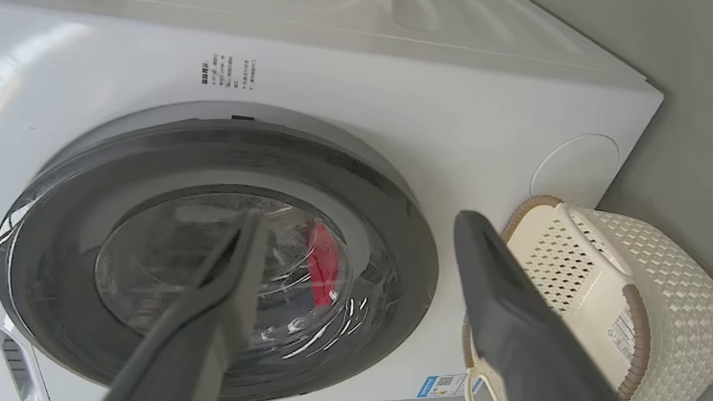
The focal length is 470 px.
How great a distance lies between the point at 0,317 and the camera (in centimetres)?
54.8

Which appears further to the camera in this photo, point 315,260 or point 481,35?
point 315,260

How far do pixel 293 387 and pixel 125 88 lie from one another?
45.8cm

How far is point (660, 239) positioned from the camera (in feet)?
1.527

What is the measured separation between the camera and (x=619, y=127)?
0.520 m

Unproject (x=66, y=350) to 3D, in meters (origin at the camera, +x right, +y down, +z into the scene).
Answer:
(-0.344, 0.178, 0.548)

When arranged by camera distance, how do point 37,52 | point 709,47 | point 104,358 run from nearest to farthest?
point 37,52 < point 709,47 < point 104,358

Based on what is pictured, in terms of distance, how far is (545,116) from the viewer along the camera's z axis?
1.626 ft

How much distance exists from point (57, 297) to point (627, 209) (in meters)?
0.672

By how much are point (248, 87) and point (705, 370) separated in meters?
0.474

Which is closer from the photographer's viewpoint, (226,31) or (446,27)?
(226,31)

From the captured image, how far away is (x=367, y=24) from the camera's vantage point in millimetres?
492

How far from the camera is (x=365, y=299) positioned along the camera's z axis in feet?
1.957

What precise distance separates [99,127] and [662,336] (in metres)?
0.515

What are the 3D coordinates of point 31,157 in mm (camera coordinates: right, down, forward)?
(-311, -41, 436)

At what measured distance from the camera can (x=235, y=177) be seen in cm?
44.1

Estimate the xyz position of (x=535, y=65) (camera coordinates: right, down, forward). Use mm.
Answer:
(183, -139, 483)

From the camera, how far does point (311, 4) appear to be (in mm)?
514

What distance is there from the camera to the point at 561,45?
0.583 metres

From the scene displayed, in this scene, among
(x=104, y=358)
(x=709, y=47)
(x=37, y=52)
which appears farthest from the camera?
(x=104, y=358)

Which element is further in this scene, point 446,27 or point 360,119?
point 446,27

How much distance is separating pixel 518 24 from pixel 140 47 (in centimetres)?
47.7

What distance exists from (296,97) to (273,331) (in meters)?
0.379
